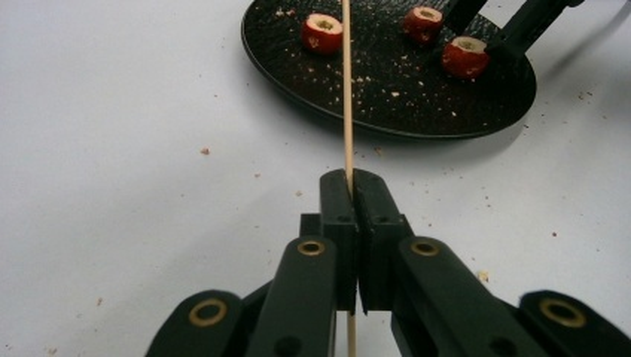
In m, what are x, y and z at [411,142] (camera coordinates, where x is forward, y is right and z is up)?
(0.198, 0.059, 0.023)

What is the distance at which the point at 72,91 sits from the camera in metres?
0.191

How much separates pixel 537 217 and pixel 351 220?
5.75 inches

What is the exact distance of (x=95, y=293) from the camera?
4.90 inches

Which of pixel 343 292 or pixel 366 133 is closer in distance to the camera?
pixel 343 292

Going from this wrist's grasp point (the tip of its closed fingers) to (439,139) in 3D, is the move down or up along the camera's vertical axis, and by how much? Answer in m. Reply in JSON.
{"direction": "up", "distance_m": 0.028}

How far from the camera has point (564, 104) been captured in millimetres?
246

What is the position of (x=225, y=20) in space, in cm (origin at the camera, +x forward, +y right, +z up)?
(26.4, -7.4, 13.0)

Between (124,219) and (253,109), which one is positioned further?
(253,109)

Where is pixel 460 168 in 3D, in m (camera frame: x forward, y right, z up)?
(0.189, 0.085, 0.006)

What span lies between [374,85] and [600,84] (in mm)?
212

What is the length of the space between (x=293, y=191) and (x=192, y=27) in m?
0.173

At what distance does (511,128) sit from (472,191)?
73mm

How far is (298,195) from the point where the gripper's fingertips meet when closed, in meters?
0.054

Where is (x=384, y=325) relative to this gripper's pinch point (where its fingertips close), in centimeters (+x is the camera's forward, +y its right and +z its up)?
(1.4, 1.8, -5.0)

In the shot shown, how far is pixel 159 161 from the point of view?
6.57 inches

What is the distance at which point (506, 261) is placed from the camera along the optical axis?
0.505 ft

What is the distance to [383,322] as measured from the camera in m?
0.124

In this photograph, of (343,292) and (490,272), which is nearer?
(343,292)

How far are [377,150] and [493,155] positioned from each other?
0.245 ft

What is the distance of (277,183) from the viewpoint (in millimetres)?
167

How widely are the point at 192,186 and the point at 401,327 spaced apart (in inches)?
4.82

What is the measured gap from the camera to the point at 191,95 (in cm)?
20.1

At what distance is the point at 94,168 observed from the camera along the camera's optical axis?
0.159 m

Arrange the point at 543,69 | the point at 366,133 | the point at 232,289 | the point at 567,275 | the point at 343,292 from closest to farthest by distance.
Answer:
the point at 343,292
the point at 232,289
the point at 567,275
the point at 366,133
the point at 543,69

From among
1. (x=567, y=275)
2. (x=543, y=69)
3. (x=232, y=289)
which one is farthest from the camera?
(x=543, y=69)

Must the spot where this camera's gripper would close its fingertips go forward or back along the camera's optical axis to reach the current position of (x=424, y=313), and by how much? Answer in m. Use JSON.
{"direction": "back", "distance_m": 0.055}
